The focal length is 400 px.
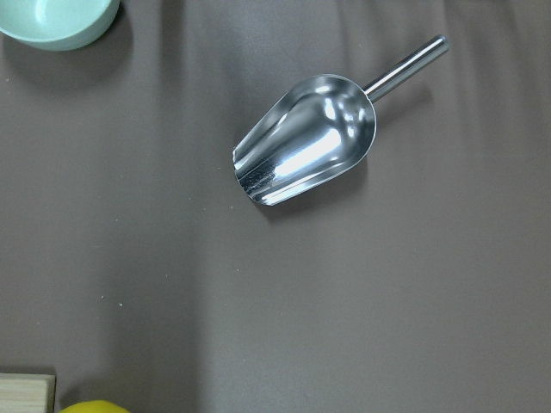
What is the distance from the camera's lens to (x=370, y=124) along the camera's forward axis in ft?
1.23

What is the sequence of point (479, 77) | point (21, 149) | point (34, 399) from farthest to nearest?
point (479, 77)
point (21, 149)
point (34, 399)

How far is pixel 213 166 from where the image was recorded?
0.41 metres

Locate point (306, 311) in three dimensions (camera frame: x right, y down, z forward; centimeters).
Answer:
(3.0, 10.5, 39.0)

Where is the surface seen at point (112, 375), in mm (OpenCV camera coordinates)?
(-155, 161, 376)

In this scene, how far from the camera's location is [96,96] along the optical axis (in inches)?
16.23

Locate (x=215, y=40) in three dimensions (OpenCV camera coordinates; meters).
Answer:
(-0.065, -0.177, 0.425)

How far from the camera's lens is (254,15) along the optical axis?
1.413 feet

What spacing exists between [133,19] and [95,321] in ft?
1.03

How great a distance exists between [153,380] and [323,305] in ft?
0.58

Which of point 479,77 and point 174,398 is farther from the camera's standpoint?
point 479,77

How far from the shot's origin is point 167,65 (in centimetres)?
41.9

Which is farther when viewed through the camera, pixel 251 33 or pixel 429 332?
pixel 251 33

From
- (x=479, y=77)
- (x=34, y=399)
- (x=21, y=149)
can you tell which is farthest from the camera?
(x=479, y=77)

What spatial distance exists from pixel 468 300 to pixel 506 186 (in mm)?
126

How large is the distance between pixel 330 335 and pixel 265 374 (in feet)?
0.24

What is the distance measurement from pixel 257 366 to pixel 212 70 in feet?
0.99

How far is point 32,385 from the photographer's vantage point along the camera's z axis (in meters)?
0.36

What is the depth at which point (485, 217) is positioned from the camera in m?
0.41

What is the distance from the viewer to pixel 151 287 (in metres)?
0.39

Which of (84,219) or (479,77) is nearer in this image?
(84,219)

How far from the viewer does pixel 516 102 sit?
426 millimetres

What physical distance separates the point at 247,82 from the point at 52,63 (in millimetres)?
205
